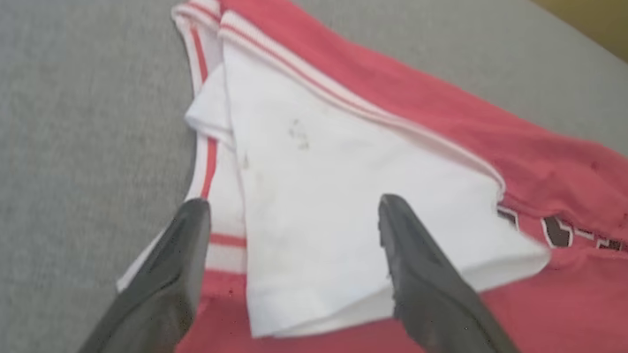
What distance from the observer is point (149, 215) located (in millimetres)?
156

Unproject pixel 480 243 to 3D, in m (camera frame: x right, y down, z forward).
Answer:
(0.074, 0.029, 0.194)

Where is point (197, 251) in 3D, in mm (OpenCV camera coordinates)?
(-24, 16, 90)

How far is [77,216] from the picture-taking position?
144mm

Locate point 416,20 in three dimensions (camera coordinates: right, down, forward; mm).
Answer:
(72, -110, 305)

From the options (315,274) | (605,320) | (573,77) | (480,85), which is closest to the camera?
(315,274)

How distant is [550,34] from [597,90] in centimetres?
7.2

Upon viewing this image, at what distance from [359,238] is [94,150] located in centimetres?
10.8

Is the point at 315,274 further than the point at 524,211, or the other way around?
the point at 524,211

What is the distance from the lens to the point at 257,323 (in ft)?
0.475

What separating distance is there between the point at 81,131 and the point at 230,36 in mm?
74

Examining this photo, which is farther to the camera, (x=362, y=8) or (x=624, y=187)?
(x=624, y=187)

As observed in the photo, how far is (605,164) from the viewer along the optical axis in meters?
0.304

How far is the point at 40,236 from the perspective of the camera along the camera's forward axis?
13.6cm

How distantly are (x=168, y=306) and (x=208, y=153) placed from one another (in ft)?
0.324

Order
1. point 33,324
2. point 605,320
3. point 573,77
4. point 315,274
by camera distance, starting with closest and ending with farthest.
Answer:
point 33,324 < point 315,274 < point 605,320 < point 573,77

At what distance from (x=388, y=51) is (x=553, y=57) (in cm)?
22.6

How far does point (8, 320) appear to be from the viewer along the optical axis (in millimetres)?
125

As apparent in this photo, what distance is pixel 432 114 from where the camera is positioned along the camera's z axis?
240 mm

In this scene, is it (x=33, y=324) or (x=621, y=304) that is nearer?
(x=33, y=324)

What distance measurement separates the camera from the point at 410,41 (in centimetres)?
28.7

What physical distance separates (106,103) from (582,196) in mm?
270

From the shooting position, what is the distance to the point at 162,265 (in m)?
0.082
